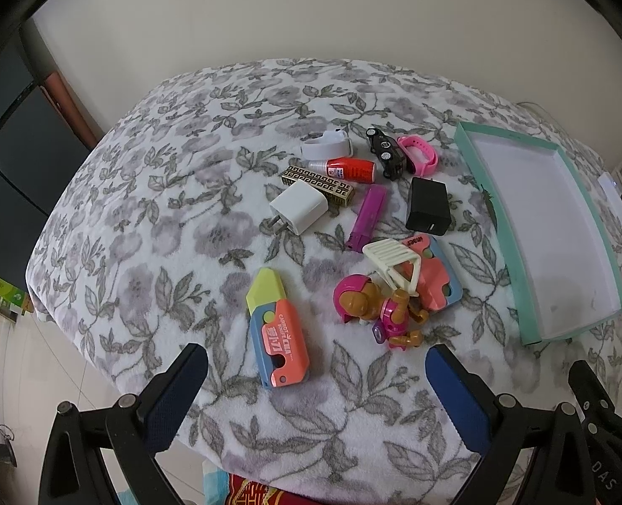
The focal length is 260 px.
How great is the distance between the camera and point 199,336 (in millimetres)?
219

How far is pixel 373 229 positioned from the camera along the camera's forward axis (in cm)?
24.4

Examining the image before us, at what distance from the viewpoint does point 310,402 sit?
0.183 metres

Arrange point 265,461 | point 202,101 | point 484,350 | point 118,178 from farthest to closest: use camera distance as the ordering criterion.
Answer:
point 202,101 → point 118,178 → point 484,350 → point 265,461

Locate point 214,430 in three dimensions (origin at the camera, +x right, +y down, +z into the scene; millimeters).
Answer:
(-87, 155, 176)

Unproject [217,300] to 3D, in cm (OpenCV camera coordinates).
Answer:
(-9.0, 4.5, 23.3)

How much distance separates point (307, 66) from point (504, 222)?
0.479 m

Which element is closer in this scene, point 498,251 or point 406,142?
point 498,251

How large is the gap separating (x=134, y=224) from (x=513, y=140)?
57.2 cm

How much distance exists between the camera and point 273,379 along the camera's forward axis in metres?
0.178

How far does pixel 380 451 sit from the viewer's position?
0.157m

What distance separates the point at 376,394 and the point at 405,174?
0.769 ft

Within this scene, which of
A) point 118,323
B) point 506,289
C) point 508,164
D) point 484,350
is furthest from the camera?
point 508,164

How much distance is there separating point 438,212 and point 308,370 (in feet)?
0.589

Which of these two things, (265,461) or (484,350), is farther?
(484,350)

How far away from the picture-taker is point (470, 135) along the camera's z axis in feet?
0.951

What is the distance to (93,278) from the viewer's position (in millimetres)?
268

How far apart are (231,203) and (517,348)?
0.344 metres

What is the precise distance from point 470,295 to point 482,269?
0.034 metres

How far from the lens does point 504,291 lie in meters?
0.203

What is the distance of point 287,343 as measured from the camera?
7.42 inches

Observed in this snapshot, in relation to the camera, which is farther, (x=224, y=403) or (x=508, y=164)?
(x=508, y=164)

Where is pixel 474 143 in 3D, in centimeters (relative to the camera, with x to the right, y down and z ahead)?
(23.2, -16.2, 29.2)
